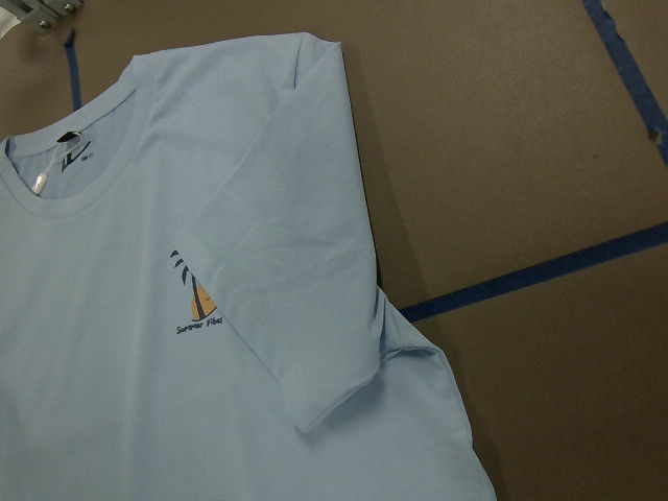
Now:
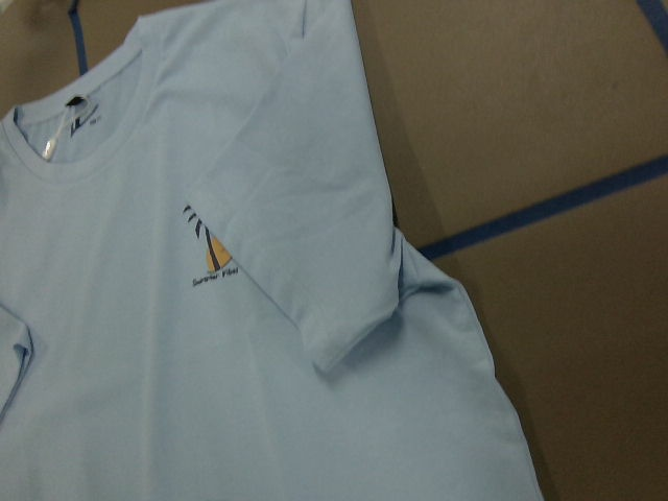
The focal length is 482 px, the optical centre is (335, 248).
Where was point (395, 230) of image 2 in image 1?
[378, 291]
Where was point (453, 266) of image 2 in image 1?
[435, 330]
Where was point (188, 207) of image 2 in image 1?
[175, 252]
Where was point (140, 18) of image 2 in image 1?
[135, 56]
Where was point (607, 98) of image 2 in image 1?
[592, 171]
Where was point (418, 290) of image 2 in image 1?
[399, 353]
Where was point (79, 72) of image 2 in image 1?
[73, 107]
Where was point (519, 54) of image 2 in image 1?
[506, 120]
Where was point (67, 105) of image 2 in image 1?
[59, 140]
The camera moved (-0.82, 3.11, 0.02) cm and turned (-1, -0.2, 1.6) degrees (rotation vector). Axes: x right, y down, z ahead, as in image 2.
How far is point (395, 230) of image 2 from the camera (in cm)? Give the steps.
In image 1: (378, 291)
Lens distortion: small
With the camera's turn undone = (378, 291) rotated by (1, 0.2, -1.6) degrees = (381, 281)
Disparity in y = 281 - 230 = 51 px
Pixels from centre = 281 - 248 = 33 px
Depth = (focal length · move down - pixels from centre · move ahead) / disparity = (482 · 3.11 - 33 · 0.02) / 51 = (1499.02 - 0.66) / 51 = 1498.36 / 51 = 29.4 cm
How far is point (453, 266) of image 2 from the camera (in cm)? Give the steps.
In image 1: (435, 330)
Lens distortion: small
With the camera's turn undone = (435, 330) rotated by (1, 0.2, -1.6) degrees = (439, 319)
Disparity in y = 319 - 266 = 53 px
Pixels from centre = 319 - 248 = 71 px
Depth = (focal length · move down - pixels from centre · move ahead) / disparity = (482 · 3.11 - 71 · 0.02) / 53 = (1499.02 - 1.42) / 53 = 1497.6 / 53 = 28.3 cm
